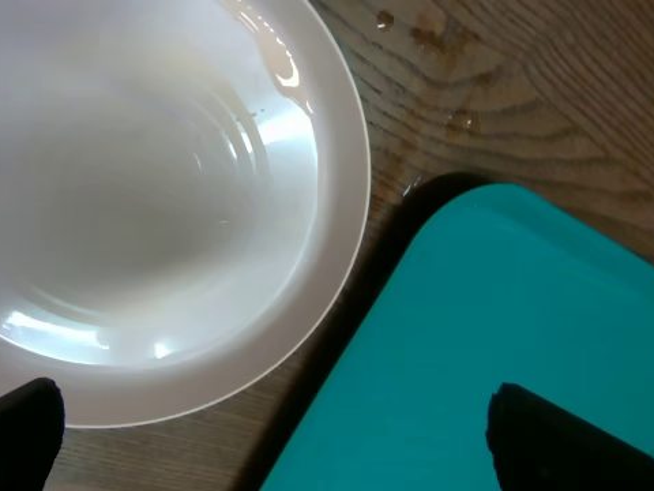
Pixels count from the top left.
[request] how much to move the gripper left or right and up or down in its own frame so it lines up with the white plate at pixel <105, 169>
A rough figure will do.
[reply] It's 7 cm left and 2 cm up in the gripper's frame.
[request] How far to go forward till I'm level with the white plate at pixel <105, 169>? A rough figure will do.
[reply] That'd be 10 cm.
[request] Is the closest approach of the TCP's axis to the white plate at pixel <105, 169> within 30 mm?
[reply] no
